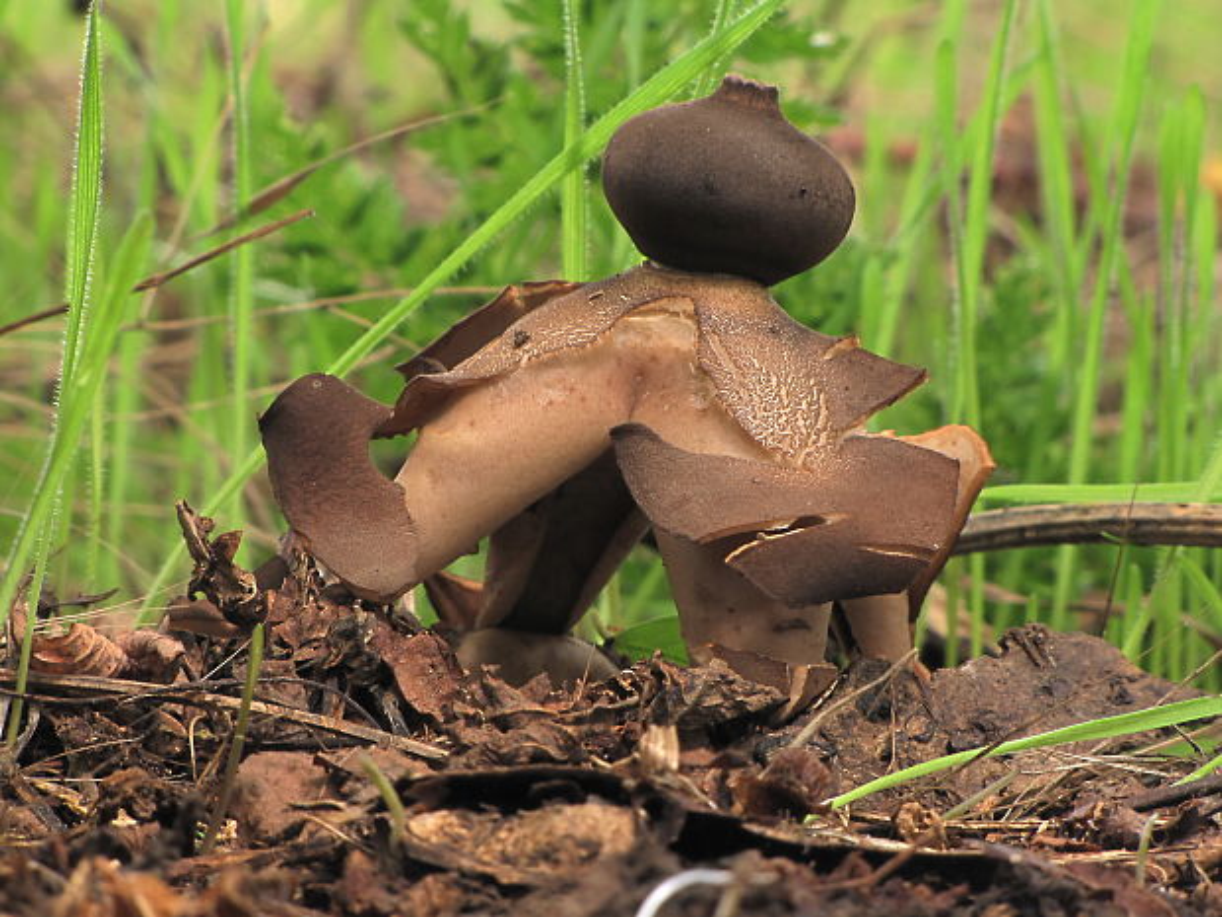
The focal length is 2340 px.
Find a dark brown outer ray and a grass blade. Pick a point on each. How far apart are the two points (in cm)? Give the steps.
Dark brown outer ray: pixel (803, 511), depth ≈ 25.7 cm
Grass blade: pixel (1051, 738), depth ≈ 26.0 cm
Offset in the image plane ≈ 3.8 cm
Depth offset = 26.0 - 25.7 = 0.3 cm
Straight-line distance = √(offset in the image plane² + depth offset²) = √(3.8² + 0.3²) = 3.8 cm
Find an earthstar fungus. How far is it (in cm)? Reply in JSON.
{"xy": [651, 432], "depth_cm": 26.6}
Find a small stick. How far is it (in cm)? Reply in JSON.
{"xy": [848, 701], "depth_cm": 26.2}
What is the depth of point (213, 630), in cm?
27.4
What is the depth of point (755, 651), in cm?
27.1
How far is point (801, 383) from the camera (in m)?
0.275
